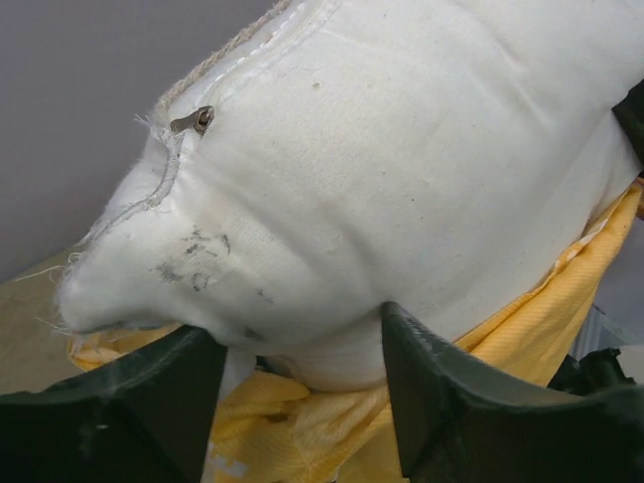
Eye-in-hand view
Q1. quick q: point (335, 444) farther from cam than point (426, 407)?
A1. yes

Q2. Let me know how far beyond point (29, 116) point (585, 391) sits along the viewing direction. Report lengths in cm.
A2. 22 centimetres

